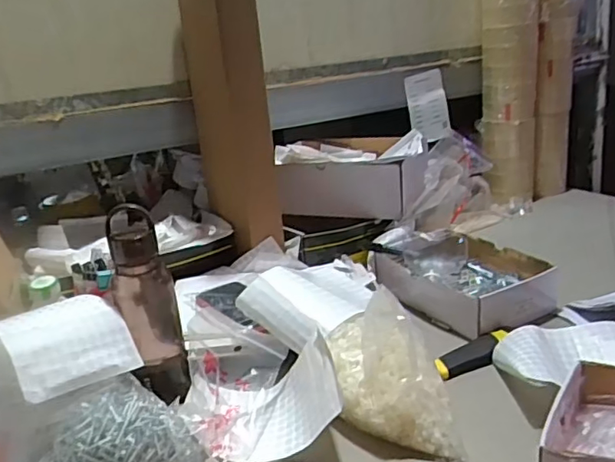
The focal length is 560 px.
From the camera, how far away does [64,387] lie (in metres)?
0.51

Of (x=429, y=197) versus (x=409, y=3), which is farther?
(x=409, y=3)

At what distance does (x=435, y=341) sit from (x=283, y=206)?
0.41 meters

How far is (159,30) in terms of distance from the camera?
936mm

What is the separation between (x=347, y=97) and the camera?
113.9 centimetres

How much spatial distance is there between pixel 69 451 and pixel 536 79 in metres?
1.15

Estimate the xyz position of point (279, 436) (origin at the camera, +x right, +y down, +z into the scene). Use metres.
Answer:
(-0.030, 0.219, 0.602)

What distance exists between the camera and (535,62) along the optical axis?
1.22 meters

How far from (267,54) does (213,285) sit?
1.441 feet

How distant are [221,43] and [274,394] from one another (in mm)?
495

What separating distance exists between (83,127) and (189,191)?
29.4cm

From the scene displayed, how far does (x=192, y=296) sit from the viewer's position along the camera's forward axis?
2.755ft

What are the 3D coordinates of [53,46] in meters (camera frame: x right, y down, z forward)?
(-0.398, -0.289, 0.883)

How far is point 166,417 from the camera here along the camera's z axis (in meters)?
0.56

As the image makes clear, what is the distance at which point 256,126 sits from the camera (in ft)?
2.87

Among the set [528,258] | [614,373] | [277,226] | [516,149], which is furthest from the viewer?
[516,149]

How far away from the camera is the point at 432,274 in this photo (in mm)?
845

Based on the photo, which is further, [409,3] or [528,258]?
[409,3]

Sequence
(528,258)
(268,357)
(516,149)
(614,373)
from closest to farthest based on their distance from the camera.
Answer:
(614,373)
(268,357)
(528,258)
(516,149)

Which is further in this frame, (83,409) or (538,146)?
(538,146)

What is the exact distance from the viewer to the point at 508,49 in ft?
3.92

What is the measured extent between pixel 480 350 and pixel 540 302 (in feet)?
0.47

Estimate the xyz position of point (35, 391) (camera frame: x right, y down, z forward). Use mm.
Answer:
(-236, 139, 490)
